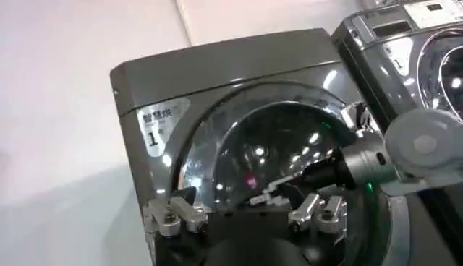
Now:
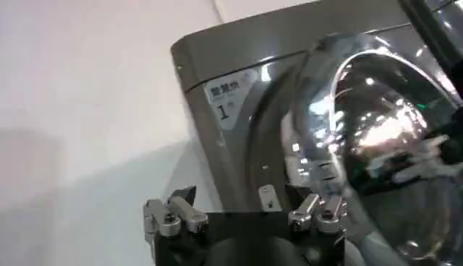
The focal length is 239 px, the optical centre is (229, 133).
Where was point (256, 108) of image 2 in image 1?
[186, 136]
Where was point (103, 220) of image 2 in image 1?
[47, 241]
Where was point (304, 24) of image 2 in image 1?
[243, 58]
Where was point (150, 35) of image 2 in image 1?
[118, 52]
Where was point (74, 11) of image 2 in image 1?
[40, 24]
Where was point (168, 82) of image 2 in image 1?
hidden
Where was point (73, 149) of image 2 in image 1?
[22, 165]
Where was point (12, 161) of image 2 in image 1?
out of view
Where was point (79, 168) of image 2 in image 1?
[27, 185]
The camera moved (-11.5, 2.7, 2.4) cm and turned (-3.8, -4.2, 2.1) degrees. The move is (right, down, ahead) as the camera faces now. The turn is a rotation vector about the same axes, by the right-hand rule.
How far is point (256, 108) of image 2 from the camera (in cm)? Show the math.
Same point in image 1: (186, 136)
Lens distortion: small
Corrected for the turn = (186, 136) rotated by (3.8, 4.2, -2.1) degrees = (204, 121)
Shift in x = 204 - 256 = -52 px
Pixels from centre = 204 - 229 = -25 px
Depth = (focal length × move right - pixels from centre × move ahead) / shift = (239 × (-11.5) - (-25) × 2.4) / (-52) = (-2748.5 - (-60)) / (-52) = -2688.5 / (-52) = 51.7 cm
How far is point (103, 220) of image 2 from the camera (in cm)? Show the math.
Same point in image 1: (47, 241)
Lens distortion: small
Corrected for the turn = (47, 241) rotated by (3.8, 4.2, -2.1) degrees = (81, 223)
Shift in x = 81 - 103 = -22 px
Pixels from centre = 81 - 229 = -148 px
Depth = (focal length × move right - pixels from centre × move ahead) / shift = (239 × (-11.5) - (-148) × 2.4) / (-22) = (-2748.5 - (-355.2)) / (-22) = -2393.3 / (-22) = 108.8 cm
